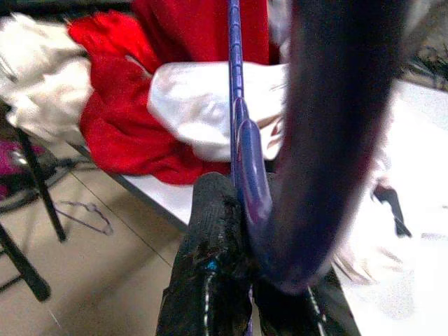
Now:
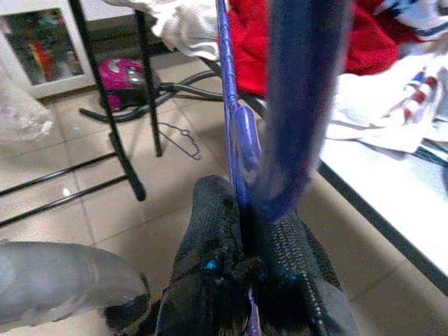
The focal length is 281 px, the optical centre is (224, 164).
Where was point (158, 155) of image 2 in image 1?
[61, 239]
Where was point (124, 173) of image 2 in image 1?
[17, 274]
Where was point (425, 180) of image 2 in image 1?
hidden
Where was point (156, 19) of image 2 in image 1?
[11, 107]
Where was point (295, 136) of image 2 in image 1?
on the gripper
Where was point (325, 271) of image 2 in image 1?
on the gripper
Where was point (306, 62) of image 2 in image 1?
on the gripper
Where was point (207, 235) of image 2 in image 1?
on the gripper
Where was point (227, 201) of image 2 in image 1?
on the gripper
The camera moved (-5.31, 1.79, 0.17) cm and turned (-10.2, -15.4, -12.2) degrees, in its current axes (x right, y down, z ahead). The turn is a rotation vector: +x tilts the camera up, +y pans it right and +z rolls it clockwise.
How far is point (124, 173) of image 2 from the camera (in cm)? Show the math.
Match in image 1: (17, 274)
Lens distortion: small
Without the rotation = (17, 274) rotated by (10.2, 15.4, 12.2) degrees = (111, 178)
Disparity in x = 111 − 124 = -13 px
Pixels from centre = 111 − 224 = -113 px
Depth = (focal length × move right − pixels from centre × move ahead) ÷ disparity = (281 × (-5.31) − (-113) × 0.17) ÷ (-13) = (-1492.11 − (-19.21)) ÷ (-13) = -1472.9 ÷ (-13) = 113.3 cm
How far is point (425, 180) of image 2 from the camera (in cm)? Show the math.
Match in image 1: hidden, so can't triangulate
Depth ≈ 25.6 cm
